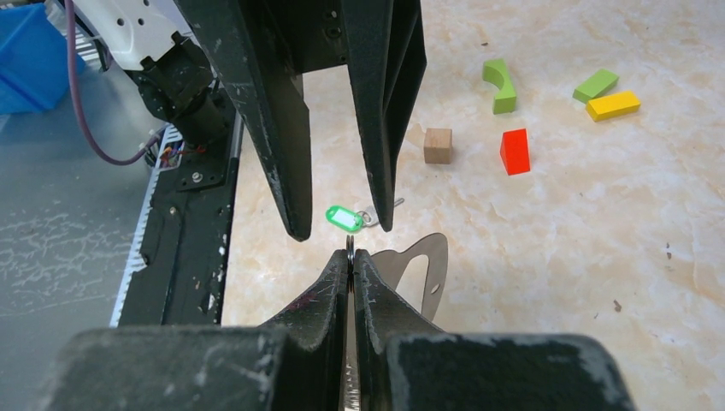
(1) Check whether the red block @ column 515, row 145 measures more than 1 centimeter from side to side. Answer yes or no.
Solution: Yes.
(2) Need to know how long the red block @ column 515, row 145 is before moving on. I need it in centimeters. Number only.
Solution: 4.8
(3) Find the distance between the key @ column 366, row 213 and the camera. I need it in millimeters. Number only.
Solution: 427
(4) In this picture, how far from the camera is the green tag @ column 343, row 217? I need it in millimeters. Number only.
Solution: 429
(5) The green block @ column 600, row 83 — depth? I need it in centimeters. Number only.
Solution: 44.7
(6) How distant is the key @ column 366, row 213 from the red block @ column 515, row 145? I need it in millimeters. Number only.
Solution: 182
